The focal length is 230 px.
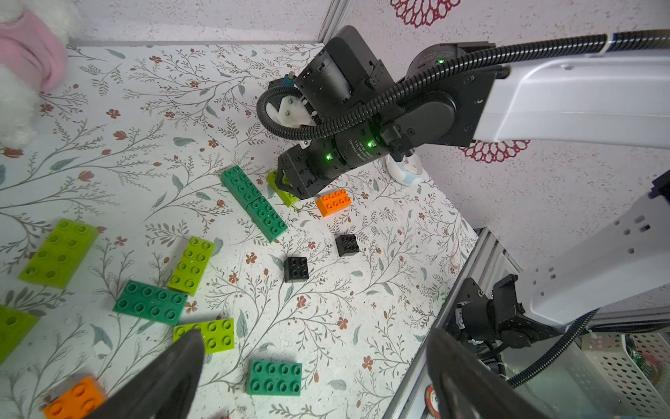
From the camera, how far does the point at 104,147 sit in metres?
0.33

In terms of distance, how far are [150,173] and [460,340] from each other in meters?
0.59

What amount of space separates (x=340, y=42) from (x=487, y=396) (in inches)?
9.14

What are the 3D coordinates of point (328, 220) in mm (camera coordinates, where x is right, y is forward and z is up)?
(18, 445, -24)

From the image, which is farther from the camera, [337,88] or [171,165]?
[171,165]

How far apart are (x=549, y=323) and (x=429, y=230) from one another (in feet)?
0.84

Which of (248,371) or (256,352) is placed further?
(256,352)

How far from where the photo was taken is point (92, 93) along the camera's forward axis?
1.177 ft

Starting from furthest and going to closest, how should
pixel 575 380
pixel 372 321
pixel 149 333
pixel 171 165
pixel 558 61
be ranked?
pixel 575 380 > pixel 372 321 > pixel 171 165 > pixel 149 333 > pixel 558 61

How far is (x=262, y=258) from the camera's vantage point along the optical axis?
35.7cm

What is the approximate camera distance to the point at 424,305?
0.46 metres

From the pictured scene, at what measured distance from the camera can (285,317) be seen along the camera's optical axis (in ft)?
1.10

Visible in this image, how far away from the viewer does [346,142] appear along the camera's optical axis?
10.30 inches

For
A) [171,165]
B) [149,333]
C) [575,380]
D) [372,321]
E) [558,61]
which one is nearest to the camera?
[558,61]

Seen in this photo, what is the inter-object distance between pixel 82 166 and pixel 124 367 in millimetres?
243

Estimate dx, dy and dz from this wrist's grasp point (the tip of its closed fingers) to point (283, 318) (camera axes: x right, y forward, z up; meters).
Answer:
(-0.050, 0.238, -0.098)

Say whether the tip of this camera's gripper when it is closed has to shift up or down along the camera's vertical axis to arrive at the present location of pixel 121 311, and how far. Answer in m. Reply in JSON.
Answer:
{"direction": "down", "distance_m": 0.054}

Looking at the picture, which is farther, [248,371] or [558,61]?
[248,371]

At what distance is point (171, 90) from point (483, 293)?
2.479 feet

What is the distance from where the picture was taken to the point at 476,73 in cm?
18.7

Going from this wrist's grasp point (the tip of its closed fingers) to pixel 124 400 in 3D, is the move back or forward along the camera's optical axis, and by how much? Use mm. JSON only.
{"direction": "back", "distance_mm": 34}

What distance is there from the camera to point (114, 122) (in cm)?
35.2

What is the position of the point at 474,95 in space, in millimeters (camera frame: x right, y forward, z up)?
(129, 194, 87)

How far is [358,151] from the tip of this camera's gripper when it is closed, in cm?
20.2

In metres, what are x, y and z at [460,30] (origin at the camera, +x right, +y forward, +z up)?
(0.341, 0.558, 0.395)

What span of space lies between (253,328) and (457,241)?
0.53 meters

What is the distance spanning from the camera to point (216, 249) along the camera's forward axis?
33.5cm
